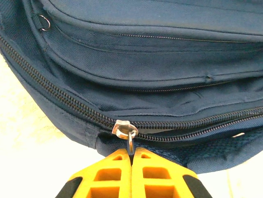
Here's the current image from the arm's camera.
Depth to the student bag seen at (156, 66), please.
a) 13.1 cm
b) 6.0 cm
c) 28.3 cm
a) 13.1 cm

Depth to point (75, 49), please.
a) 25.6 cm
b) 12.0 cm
b) 12.0 cm

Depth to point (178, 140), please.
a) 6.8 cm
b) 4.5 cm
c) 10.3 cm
c) 10.3 cm

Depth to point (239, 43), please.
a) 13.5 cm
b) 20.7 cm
a) 13.5 cm

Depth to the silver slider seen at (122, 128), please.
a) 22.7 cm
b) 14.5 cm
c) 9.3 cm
c) 9.3 cm

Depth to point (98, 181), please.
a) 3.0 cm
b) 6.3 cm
b) 6.3 cm

